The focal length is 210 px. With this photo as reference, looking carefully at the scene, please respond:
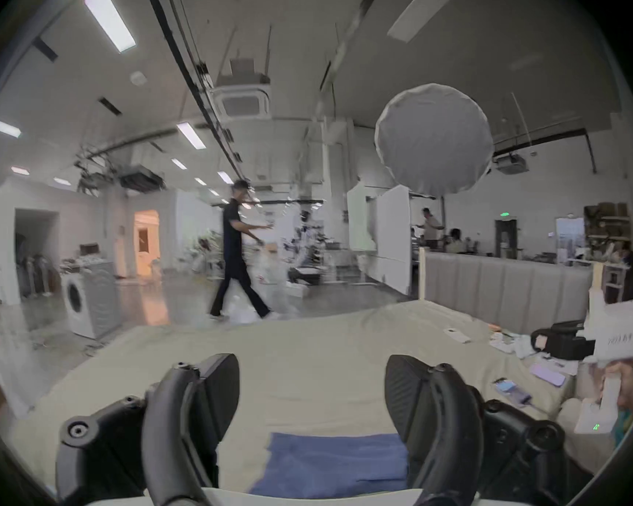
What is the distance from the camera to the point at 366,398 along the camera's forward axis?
19.15 inches

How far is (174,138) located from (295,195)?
4984 millimetres

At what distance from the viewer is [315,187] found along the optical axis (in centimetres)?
787.3

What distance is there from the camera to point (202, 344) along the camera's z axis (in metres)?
0.798

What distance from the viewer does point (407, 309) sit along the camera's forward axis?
1204 millimetres

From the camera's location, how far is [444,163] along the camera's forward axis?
1190mm

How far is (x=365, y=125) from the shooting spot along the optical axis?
6392 millimetres

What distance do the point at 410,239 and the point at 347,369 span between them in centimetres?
260.1

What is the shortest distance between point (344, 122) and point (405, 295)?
370.6 cm

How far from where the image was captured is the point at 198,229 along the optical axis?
22.058ft

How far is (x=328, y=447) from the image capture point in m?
0.321

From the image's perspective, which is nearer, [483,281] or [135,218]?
[483,281]

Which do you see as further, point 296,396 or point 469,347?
point 469,347

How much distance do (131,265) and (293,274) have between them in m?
6.037

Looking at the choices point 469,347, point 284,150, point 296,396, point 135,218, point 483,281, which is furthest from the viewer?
point 284,150

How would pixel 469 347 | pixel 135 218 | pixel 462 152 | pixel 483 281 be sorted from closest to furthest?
pixel 469 347, pixel 483 281, pixel 462 152, pixel 135 218

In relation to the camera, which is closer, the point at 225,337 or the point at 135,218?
the point at 225,337

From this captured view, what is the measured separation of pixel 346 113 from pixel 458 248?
209.16 inches

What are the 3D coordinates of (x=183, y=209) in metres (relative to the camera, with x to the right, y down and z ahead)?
(-4.620, -1.565, 6.259)

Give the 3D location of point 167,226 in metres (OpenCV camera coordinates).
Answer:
(-5.022, -0.953, 5.853)

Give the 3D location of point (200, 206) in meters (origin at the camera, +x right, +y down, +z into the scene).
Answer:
(-4.221, -1.760, 6.773)

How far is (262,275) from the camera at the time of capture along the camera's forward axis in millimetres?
5529

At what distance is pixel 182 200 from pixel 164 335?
7.025 meters
